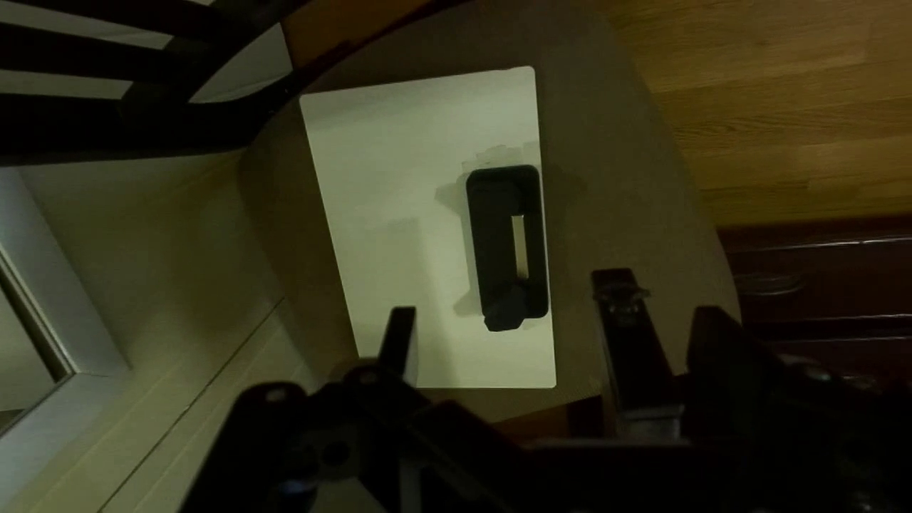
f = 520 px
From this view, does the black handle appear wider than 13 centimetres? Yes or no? No
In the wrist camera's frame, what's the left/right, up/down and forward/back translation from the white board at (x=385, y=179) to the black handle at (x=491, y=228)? 9.1 centimetres right / 4.3 centimetres down / 1.4 centimetres back
